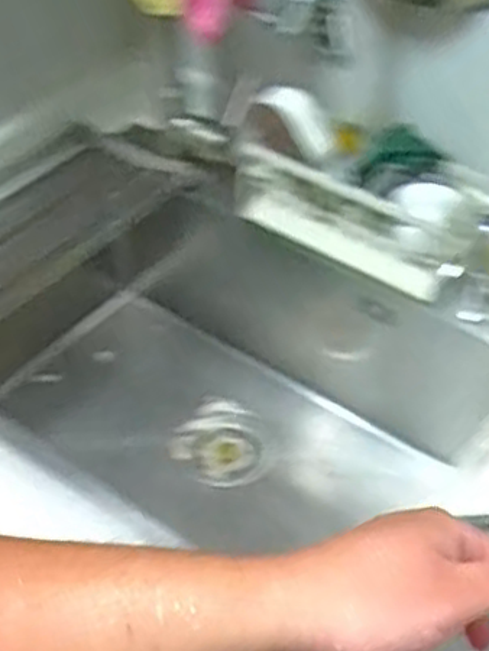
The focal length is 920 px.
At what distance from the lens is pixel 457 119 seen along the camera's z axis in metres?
0.900

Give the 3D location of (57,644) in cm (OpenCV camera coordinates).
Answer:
(-6.8, 11.5, 32.6)

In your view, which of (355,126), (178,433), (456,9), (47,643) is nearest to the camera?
(47,643)

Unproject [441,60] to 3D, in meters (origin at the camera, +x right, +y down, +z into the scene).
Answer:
(0.182, -0.243, 0.863)

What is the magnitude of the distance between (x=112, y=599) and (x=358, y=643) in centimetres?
9.3

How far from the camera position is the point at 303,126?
864mm

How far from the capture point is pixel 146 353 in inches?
43.59

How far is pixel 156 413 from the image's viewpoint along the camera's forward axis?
104.9 cm

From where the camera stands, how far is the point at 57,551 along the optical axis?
349mm

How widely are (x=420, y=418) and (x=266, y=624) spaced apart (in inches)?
31.71

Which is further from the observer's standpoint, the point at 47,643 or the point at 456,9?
the point at 456,9

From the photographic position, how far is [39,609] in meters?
0.332

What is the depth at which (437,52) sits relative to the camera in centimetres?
86.0

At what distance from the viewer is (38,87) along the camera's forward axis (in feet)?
3.378

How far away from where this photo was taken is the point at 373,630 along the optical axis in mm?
333

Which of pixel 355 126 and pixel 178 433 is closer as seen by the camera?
pixel 355 126

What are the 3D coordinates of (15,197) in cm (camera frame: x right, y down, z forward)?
(-24.0, -13.2, 99.4)

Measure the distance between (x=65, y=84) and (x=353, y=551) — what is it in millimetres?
816

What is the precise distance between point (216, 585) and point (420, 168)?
1.996ft

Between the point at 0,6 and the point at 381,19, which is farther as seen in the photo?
the point at 0,6

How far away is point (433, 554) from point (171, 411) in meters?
0.718

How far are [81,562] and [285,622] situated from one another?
0.081 meters

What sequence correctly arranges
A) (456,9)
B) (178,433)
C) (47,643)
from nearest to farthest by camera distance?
(47,643), (456,9), (178,433)
